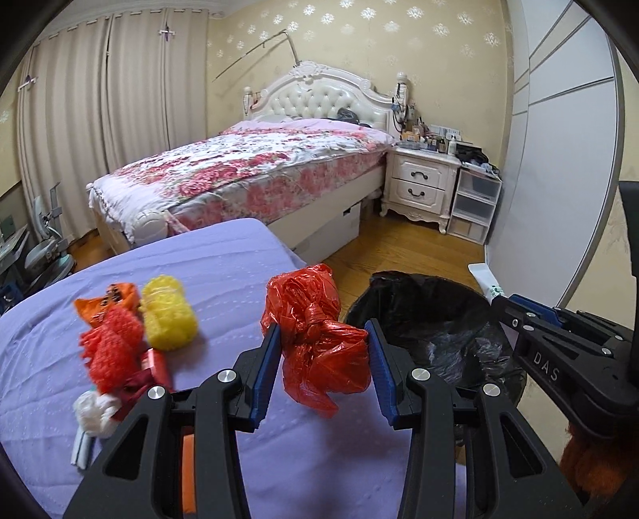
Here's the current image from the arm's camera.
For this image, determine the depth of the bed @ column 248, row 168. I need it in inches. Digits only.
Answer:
29.8
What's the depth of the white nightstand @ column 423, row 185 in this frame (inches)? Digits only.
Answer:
61.9
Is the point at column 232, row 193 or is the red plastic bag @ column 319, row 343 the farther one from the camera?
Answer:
point at column 232, row 193
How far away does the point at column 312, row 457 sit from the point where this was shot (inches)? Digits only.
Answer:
4.8
